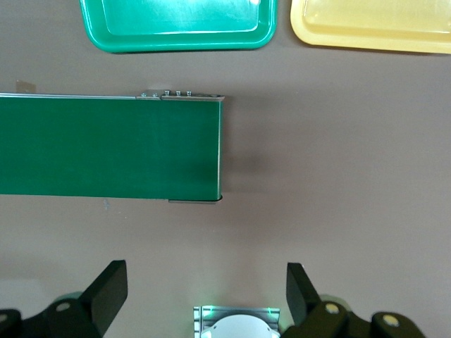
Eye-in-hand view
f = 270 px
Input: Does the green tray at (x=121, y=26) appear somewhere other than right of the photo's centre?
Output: Yes
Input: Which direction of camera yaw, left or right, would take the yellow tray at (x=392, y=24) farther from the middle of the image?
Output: Left
